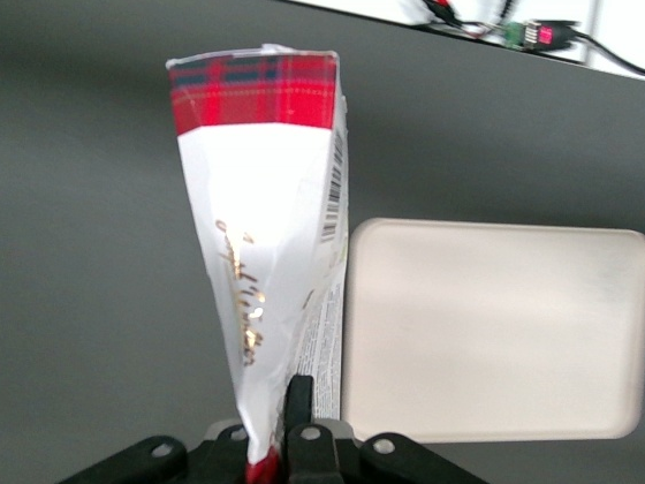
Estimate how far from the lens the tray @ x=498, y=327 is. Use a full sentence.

In camera coordinates, the tray @ x=498, y=327 has a depth of 54.2 centimetres.

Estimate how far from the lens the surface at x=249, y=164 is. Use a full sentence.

In camera coordinates, the surface at x=249, y=164 has a depth of 10.3 centimetres.

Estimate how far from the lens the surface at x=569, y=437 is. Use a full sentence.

In camera coordinates, the surface at x=569, y=437 has a depth of 56.1 centimetres.

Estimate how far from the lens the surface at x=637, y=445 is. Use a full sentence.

In camera coordinates, the surface at x=637, y=445 has a depth of 57.3 centimetres.

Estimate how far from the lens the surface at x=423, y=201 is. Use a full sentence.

In camera coordinates, the surface at x=423, y=201 has a depth of 52.4 centimetres.

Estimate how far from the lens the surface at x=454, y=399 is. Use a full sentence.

In camera coordinates, the surface at x=454, y=399 has a depth of 53.9 centimetres.

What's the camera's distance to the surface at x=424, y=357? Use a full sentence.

The surface at x=424, y=357 has a depth from the camera of 53.2 centimetres.

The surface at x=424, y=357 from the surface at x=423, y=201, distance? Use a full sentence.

A straight line from the surface at x=424, y=357 to the surface at x=423, y=201 would be 18.6 centimetres long.

